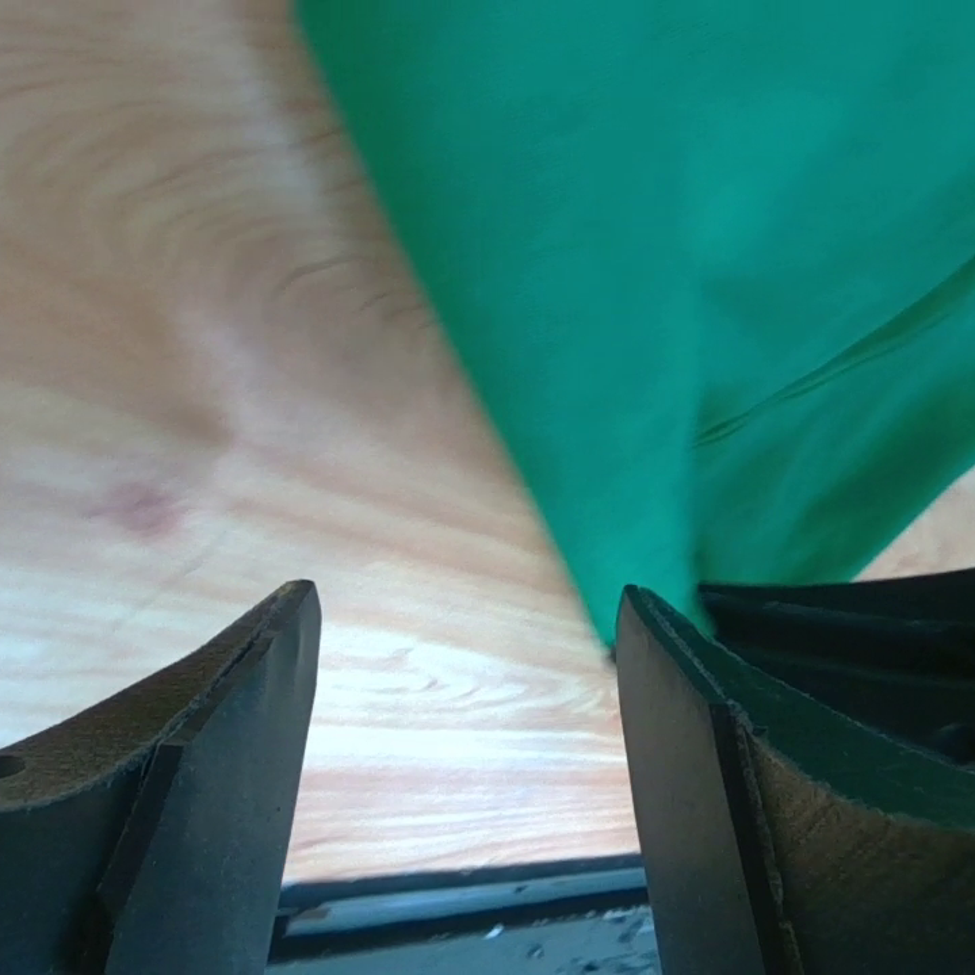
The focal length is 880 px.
Going 5 cm along the direction the fingers point: short of the green cloth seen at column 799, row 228 still? Answer in JSON.
Answer: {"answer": true}
How much left-right adjustment before the fingers are lined up with the green cloth? Use centimeters. Answer in JSON. Use signs: + is right.
Answer: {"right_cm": 7.6}
